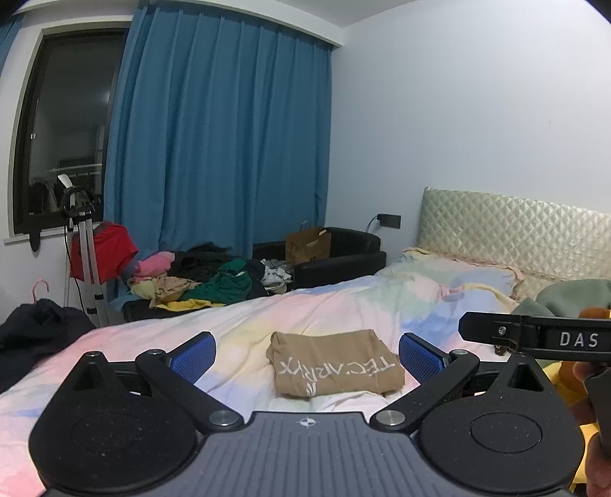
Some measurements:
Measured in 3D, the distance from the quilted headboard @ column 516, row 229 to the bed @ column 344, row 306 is 2.9 ft.
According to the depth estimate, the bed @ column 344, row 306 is 3.0 ft from the camera.
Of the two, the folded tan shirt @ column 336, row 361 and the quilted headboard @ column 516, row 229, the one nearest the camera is the folded tan shirt.
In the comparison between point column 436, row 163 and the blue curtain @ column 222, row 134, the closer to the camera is point column 436, row 163.
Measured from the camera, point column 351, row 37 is 6.0 ft away.
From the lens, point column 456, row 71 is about 4.0 ft away.
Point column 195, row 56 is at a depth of 4.7 ft.
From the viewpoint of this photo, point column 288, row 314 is 2.9 ft away.
